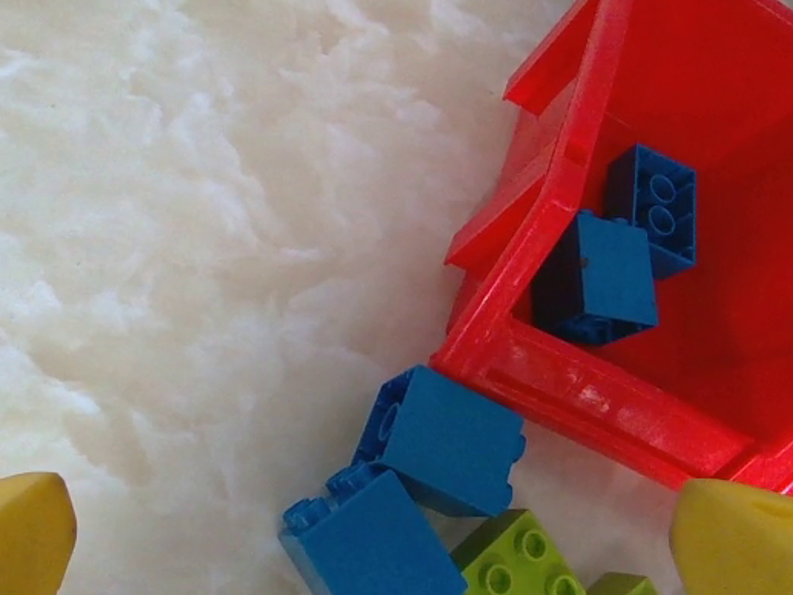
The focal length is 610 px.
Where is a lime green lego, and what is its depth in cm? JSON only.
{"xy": [522, 592], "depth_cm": 17.8}
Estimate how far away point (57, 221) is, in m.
0.192
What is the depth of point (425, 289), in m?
0.227
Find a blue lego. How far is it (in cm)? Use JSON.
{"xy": [447, 439], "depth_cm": 17.6}
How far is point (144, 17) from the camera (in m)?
0.228
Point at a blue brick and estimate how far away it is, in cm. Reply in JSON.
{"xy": [651, 190], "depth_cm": 24.8}
